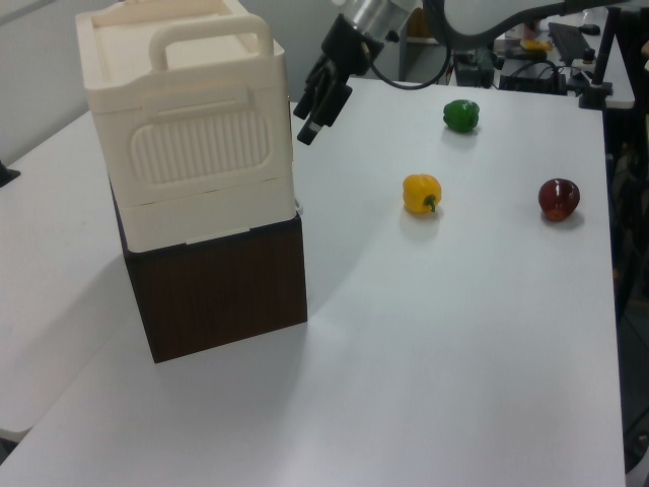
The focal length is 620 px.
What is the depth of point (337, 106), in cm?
83.2
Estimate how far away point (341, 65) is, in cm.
83.6
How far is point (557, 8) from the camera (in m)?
0.709
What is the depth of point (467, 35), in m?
0.716
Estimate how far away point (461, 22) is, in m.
0.706
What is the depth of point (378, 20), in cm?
79.9
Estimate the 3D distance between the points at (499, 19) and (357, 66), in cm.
20.4
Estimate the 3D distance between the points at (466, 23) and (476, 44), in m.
0.033
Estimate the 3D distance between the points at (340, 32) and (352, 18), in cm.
2.8
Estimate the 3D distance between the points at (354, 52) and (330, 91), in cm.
6.3
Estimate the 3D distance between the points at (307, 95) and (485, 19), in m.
0.316
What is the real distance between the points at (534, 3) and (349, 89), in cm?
24.9
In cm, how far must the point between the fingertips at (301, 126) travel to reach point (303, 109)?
4.4
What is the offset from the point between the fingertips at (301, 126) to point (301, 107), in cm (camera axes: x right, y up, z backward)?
-0.1, 3.5, -2.8
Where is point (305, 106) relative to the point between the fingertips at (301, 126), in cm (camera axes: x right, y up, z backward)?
0.5, 3.6, -2.8
